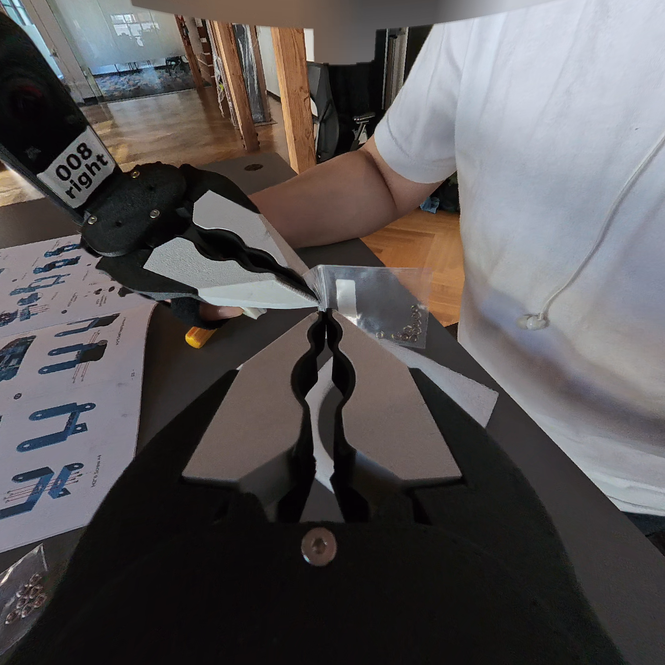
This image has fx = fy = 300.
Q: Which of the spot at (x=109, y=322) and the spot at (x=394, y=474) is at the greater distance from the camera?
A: spot at (x=109, y=322)
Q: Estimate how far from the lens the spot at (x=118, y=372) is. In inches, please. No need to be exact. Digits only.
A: 10
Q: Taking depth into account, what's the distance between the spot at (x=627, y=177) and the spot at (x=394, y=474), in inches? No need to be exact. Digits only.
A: 8
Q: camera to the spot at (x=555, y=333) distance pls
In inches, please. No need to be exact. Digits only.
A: 9
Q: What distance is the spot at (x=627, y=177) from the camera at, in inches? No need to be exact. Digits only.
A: 6
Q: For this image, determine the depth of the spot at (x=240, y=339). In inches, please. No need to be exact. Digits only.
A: 11
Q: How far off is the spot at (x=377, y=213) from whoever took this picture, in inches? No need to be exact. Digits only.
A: 15
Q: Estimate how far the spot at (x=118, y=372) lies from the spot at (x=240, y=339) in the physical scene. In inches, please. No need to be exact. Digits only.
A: 4
